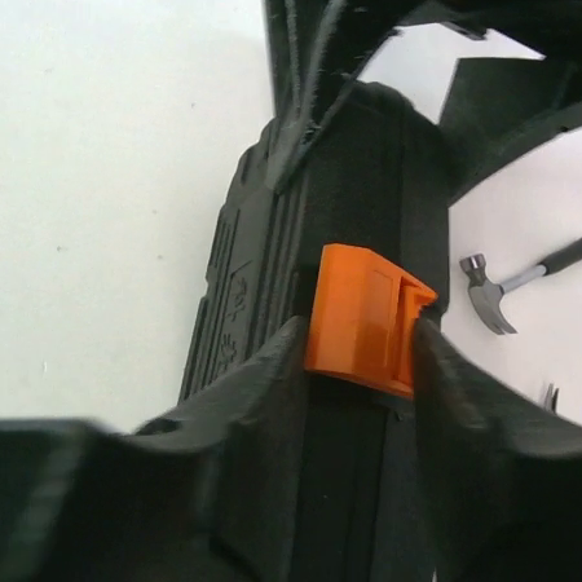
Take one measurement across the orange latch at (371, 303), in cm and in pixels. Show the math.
Physical span: about 3.6 cm
Opposite edges: (352, 381), (383, 257)
Span in pixels = sqrt((383 - 352)^2 + (381 - 257)^2) = 128 px
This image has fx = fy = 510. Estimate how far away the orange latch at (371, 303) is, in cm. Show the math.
Depth = focal length * physical span / span in pixels = 510 * 3.6 / 128 = 14.3 cm
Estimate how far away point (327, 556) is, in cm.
13.7
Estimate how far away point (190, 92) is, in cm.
31.3
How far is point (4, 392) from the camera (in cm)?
22.3
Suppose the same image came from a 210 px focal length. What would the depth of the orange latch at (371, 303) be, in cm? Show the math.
Depth = focal length * physical span / span in pixels = 210 * 3.6 / 128 = 5.9 cm
